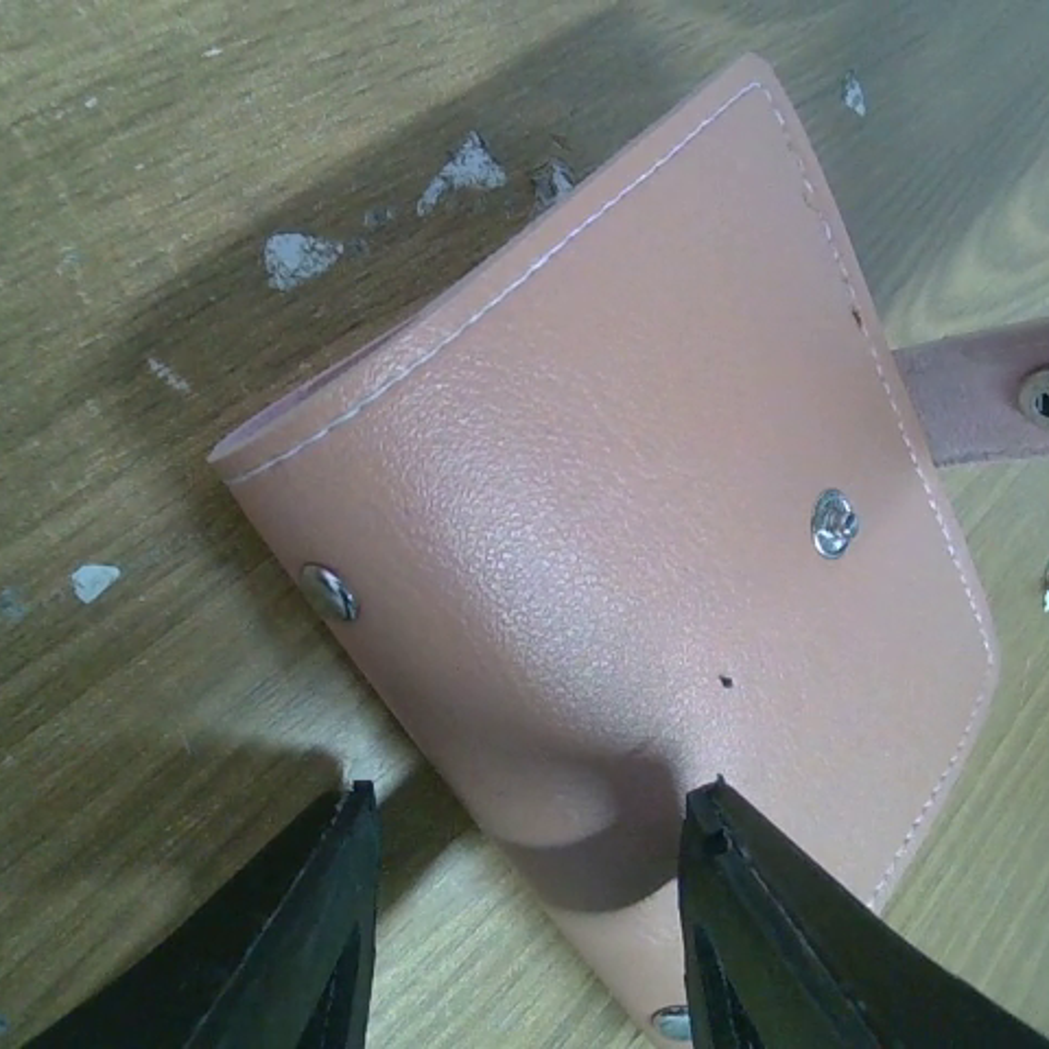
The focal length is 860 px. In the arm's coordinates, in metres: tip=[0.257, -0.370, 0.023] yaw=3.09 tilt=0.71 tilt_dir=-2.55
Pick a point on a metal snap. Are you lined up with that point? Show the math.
Metal snap: at (331, 599)
Going straight down, the gripper lands at: (525, 841)
Offset right in the picture ≈ -0.023 m
Offset up in the picture ≈ 0.029 m
Picture right, in the arm's axes = (cos(yaw), sin(yaw)) = (cos(3.09), sin(3.09)) = (-0.999, 0.052)
Picture up, in the arm's axes = (-sin(yaw), cos(yaw)) = (-0.052, -0.999)
Move = offset right × picture right + offset up × picture up = -0.023 × (-0.999, 0.052) + 0.029 × (-0.052, -0.999) = (0.021, -0.030) m
Target = tip + move = (0.257, -0.370) + (0.021, -0.030) = (0.278, -0.400) m
Distance to move = √(0.021² + (-0.030)²) = 0.037 m
Lined up (within 0.02 m)? 0.037 ≥ 0.02, so no
